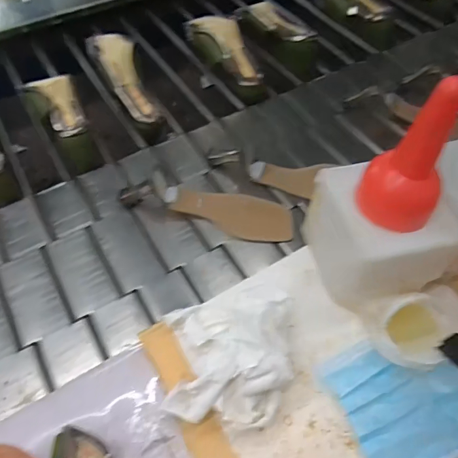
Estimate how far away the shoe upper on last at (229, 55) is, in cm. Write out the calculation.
Opposite edges: (204, 16), (249, 105)
Actual size ~ 18.4 cm
Size in the image = sqrt((249 - 204)**2 + (105 - 16)**2) = 100 px
Focal length ~ 420 px
Depth = focal length * actual size / size in the image = 420 * 18.4 / 100 = 77.3 cm
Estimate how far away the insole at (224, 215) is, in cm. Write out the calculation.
Opposite edges: (167, 205), (293, 226)
Actual size ~ 18.2 cm
Size in the image = sqrt((293 - 167)**2 + (226 - 205)**2) = 128 px
Depth = focal length * actual size / size in the image = 420 * 18.2 / 128 = 59.7 cm
